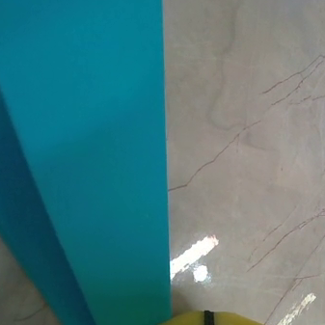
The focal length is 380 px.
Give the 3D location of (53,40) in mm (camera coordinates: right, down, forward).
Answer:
(-18, -20, 67)

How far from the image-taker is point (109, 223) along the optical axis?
7.4 cm

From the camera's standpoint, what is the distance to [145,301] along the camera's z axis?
0.257 feet

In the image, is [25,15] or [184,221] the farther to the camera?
[184,221]

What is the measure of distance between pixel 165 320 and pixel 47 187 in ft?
0.126

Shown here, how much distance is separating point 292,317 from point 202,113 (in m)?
0.069

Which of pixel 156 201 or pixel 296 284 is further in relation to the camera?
pixel 296 284

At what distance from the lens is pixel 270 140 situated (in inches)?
4.17

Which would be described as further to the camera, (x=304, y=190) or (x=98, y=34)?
(x=304, y=190)

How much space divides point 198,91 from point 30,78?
1.63 inches

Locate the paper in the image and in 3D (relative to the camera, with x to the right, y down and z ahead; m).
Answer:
(86, 130), at (-0.014, -0.006, 0.071)

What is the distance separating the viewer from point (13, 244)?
0.232 ft

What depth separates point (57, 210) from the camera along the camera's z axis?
69mm

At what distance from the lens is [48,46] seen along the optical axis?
6.7 centimetres

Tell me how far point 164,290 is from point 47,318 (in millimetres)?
24

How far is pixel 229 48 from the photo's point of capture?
3.89 inches

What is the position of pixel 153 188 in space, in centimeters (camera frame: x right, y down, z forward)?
(-0.2, 0.5, 7.9)

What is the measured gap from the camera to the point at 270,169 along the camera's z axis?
106 mm
